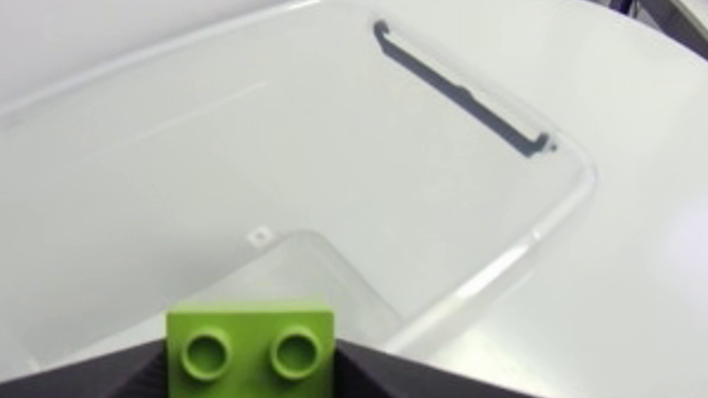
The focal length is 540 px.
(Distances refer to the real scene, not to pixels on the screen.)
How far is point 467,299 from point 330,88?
19.1 centimetres

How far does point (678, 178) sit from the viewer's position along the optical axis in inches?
20.91

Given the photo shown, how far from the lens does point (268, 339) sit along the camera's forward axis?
0.099 meters

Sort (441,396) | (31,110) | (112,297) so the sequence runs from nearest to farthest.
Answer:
(441,396), (31,110), (112,297)

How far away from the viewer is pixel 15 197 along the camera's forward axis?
22.1 centimetres

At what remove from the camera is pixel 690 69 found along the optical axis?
0.738m

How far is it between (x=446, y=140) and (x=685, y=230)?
1.130ft

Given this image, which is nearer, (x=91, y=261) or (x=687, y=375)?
(x=91, y=261)

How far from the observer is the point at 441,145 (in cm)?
30.4

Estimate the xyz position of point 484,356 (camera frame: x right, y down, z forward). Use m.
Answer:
(0.093, 0.106, 0.353)

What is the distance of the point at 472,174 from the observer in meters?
0.296

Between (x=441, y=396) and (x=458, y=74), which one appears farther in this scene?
(x=458, y=74)

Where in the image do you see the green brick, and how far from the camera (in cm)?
(252,384), 9.7 cm

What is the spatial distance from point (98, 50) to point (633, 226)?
56.1 centimetres

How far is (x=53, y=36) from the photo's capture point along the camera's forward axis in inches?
17.52

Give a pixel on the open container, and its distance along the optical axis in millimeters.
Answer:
(84, 200), 252 millimeters

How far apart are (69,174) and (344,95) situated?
17.0 cm

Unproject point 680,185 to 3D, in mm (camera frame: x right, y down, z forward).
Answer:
(369, -16, 521)

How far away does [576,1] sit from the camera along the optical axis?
82.6 cm
